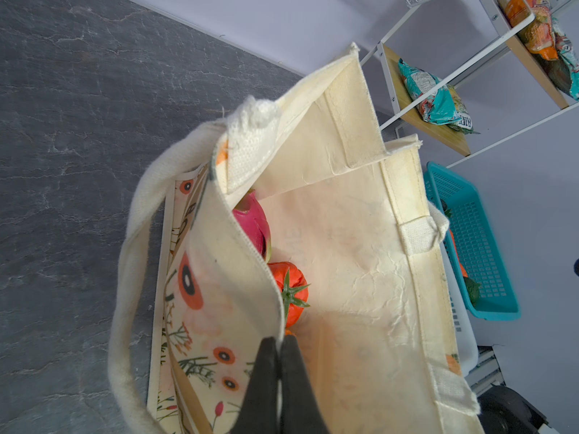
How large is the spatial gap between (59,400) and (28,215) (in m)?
0.188

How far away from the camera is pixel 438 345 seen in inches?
10.21

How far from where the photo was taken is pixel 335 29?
1.953 ft

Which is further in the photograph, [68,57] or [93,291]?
[68,57]

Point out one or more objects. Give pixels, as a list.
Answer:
- cloth [241, 263]

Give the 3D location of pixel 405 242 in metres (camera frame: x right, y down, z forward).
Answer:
(0.127, 0.026, 0.280)

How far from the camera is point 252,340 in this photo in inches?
4.18

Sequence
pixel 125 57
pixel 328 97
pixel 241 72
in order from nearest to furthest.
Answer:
pixel 328 97, pixel 125 57, pixel 241 72

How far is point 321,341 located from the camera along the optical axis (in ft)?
1.069

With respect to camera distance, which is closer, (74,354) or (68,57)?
(74,354)

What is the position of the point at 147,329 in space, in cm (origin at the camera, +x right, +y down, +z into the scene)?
(-17.3, 12.8, 28.5)

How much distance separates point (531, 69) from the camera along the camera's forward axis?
0.430 m

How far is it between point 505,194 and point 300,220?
0.689m

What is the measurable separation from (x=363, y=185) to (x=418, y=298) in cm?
13.4

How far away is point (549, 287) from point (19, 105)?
3.566ft

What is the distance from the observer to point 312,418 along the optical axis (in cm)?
6.1

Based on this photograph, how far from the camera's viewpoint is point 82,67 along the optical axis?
0.339 meters

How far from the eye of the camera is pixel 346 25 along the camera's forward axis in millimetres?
593
